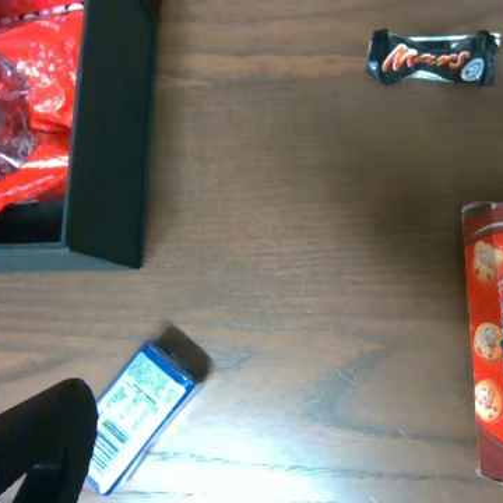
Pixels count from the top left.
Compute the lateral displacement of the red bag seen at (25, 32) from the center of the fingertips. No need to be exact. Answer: My estimate is 17 cm left.
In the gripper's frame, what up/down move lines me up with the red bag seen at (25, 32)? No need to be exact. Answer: The gripper should go 8 cm up.
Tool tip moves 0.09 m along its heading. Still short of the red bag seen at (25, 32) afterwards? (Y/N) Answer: Y
